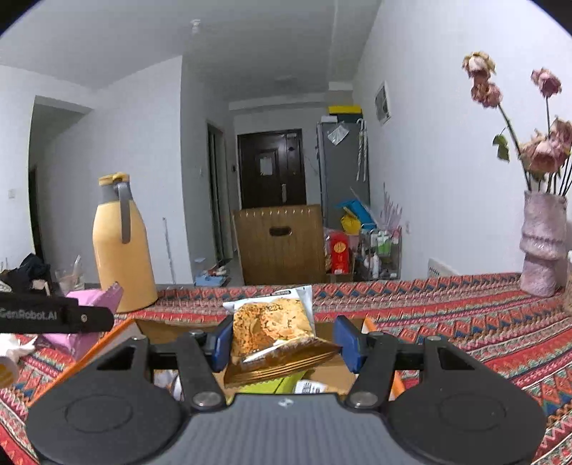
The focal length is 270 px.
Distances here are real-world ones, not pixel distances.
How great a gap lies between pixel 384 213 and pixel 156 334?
2.304m

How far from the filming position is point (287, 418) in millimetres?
50

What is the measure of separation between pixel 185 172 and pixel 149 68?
1.441 metres

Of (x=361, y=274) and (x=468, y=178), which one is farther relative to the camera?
(x=361, y=274)

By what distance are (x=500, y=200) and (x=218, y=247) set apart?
11.229 feet

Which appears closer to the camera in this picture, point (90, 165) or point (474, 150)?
point (474, 150)

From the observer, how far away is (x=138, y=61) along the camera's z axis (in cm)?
201.2

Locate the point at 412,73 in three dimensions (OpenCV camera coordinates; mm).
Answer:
(763, -1124, 1190)

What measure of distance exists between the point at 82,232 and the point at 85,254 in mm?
295

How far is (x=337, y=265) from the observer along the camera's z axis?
5.949ft

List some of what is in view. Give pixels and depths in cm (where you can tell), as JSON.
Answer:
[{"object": "yellow-green packet", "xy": [271, 386]}, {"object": "gold wrapper", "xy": [282, 362], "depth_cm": 11.5}, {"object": "golden cracker", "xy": [270, 323], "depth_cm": 12.9}]

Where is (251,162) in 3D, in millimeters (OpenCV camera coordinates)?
(-634, -1735, 4565)

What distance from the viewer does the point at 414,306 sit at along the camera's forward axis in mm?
468

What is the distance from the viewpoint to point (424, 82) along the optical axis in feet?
3.554

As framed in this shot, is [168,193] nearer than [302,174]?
Yes

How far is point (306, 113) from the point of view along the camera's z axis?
418.6cm

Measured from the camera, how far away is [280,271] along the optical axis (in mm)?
1141

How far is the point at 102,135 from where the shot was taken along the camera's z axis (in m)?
2.401
